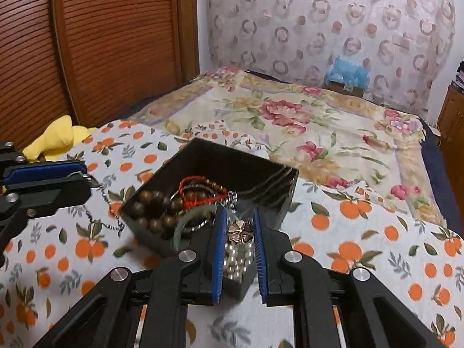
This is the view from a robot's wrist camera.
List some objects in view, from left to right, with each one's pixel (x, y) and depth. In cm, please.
- yellow cloth: [60, 136], 50.6 cm
- red bead bracelet: [188, 204], 21.9 cm
- green bangle: [190, 214], 21.1 cm
- black open box: [235, 170], 24.8 cm
- blue plastic bag: [351, 75], 162.7 cm

